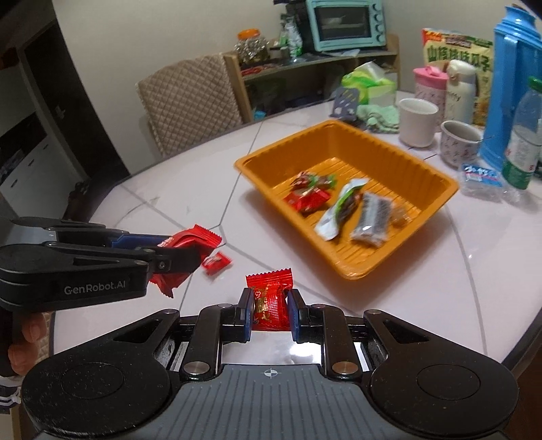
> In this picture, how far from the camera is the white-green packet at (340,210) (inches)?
Roughly 13.1 inches.
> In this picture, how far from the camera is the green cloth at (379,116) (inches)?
Roughly 19.1 inches.
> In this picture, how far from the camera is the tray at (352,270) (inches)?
Roughly 8.9 inches.
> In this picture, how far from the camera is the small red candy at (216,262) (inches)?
Roughly 13.1 inches.
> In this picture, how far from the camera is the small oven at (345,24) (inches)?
Roughly 36.2 inches.
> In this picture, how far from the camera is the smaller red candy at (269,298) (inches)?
Roughly 5.6 inches.
